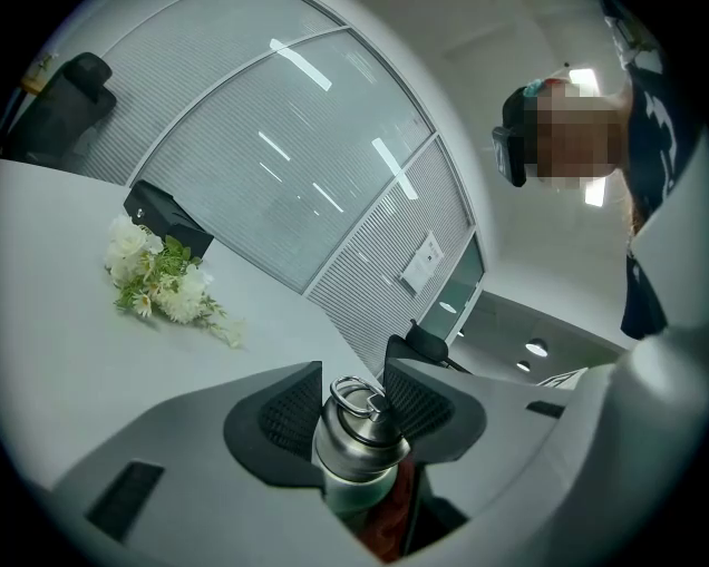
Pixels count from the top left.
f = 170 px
Input: For the spot at (497,199) and the spot at (327,345), how much farther from the camera is the first? Answer in m.
Output: 1.24
Input: Work out whether the spot at (359,170) or the spot at (472,195) is the more distant one.
Output: spot at (472,195)
Input: depth from camera for the spot at (491,176)
Answer in m.
Output: 1.53
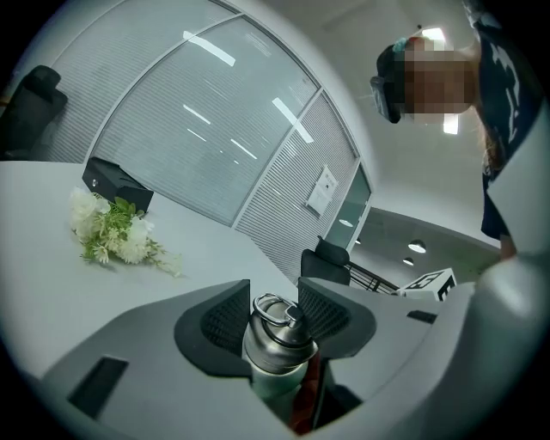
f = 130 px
Input: For the spot at (328,128) and the spot at (261,142), how much farther from the camera is the first? Answer in m.
Output: 0.29
Input: Work out whether the spot at (252,172) or the spot at (240,270) is the more distant one.
Output: spot at (252,172)
Input: depth from camera for the spot at (170,217)
Answer in m.
Output: 0.43
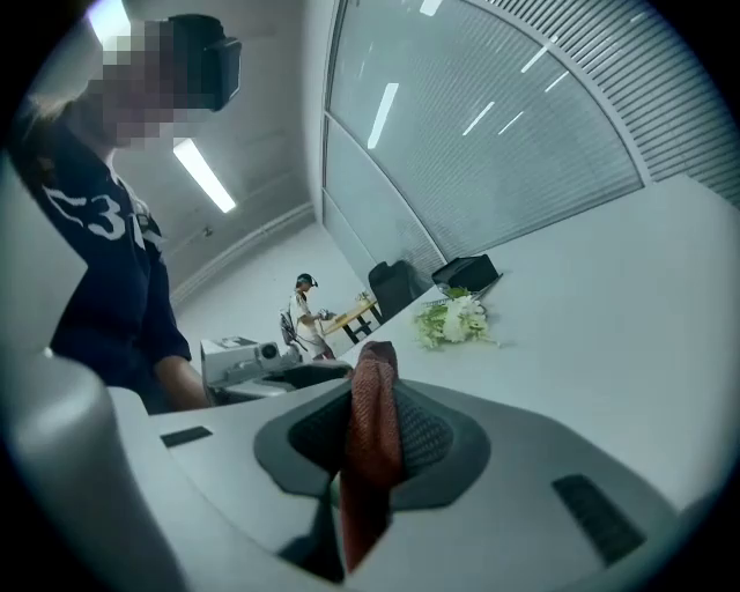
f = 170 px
Input: For the spot at (445,152) and the spot at (226,370), how much farther from the camera is the first? Answer in m.
Output: 0.52
Input: Work out whether the reddish-brown cloth at (372,434) or the spot at (426,345) is the more distant one.
Output: spot at (426,345)
Input: depth from camera for the spot at (357,450)
Answer in m.
Output: 0.07
